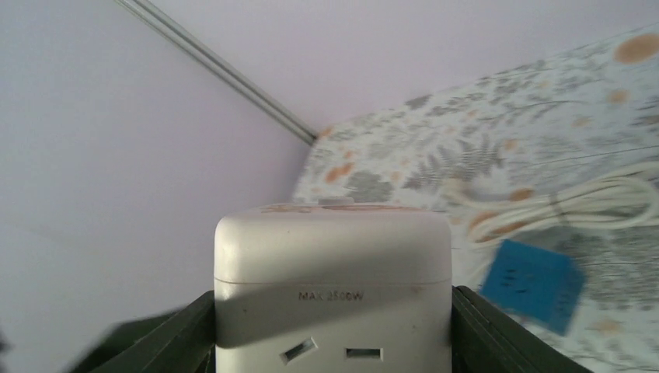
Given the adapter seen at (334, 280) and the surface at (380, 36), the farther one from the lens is the surface at (380, 36).
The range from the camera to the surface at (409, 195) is 0.516 m.
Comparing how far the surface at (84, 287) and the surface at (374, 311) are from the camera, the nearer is the surface at (374, 311).
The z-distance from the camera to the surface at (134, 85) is 0.636 m.
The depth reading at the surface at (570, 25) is 0.410 m.
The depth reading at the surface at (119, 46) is 0.624 m.
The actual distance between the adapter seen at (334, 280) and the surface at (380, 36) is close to 0.529 m.
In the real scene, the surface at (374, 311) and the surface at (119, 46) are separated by 0.748 m, point to point.
